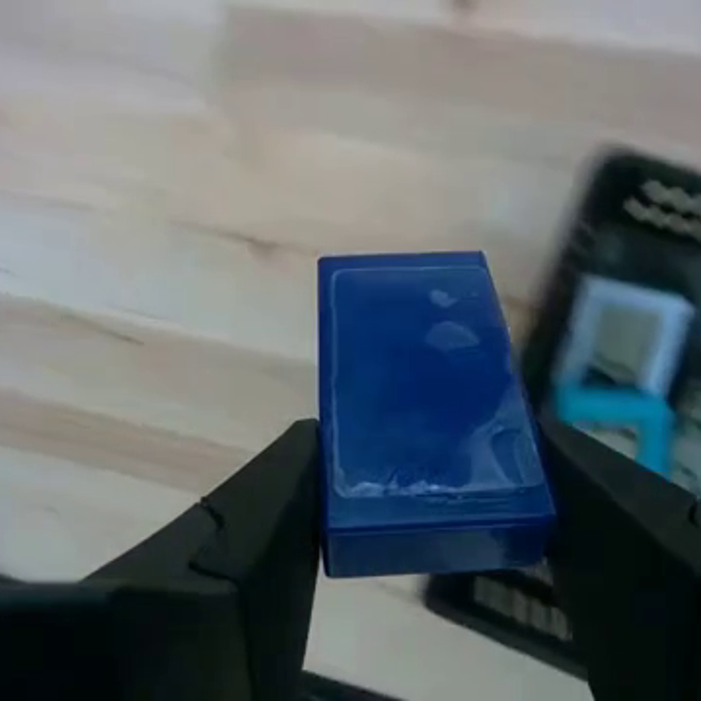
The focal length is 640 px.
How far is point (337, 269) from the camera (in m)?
0.123
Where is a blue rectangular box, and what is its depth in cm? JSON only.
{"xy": [439, 507], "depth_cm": 9.1}
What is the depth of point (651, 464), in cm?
22.0
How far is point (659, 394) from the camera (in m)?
0.220
